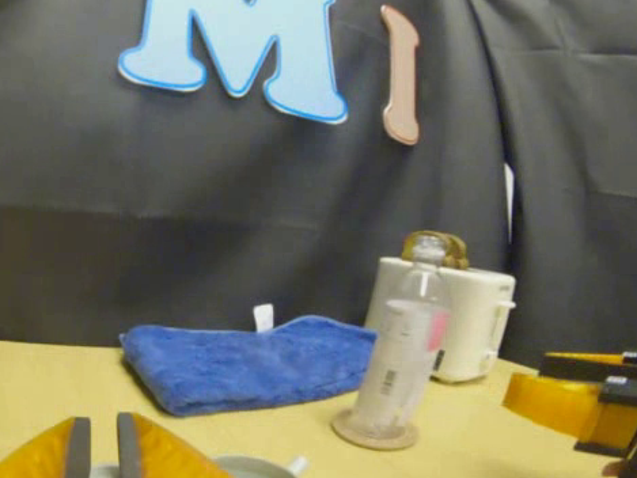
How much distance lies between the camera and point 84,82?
440 mm

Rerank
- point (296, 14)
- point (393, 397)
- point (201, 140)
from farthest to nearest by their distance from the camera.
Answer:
1. point (296, 14)
2. point (201, 140)
3. point (393, 397)

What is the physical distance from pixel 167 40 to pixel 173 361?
463mm

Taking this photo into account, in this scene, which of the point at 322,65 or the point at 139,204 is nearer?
the point at 139,204

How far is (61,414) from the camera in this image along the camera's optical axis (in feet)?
0.965

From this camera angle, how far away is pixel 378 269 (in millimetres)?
768

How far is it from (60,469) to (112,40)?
553 mm

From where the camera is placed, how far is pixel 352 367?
1.779 ft

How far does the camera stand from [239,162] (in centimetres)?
58.2

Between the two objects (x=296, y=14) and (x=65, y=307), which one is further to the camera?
(x=296, y=14)

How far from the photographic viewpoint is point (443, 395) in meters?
0.549

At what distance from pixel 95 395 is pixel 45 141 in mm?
335

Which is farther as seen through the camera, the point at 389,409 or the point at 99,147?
the point at 99,147

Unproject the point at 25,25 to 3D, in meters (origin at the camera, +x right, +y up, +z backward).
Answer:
(-0.324, 0.312, -0.383)

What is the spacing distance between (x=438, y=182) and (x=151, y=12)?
620 millimetres

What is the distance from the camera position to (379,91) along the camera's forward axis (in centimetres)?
74.0

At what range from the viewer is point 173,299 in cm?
54.4

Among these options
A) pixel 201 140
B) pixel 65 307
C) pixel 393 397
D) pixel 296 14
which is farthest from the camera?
pixel 296 14

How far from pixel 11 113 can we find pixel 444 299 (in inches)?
20.33

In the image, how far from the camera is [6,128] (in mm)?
384

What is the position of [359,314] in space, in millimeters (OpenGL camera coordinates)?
(79, -144, -762)

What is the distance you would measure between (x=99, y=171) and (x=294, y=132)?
0.973 ft

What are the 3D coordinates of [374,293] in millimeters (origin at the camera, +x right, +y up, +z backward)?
(103, -105, -761)
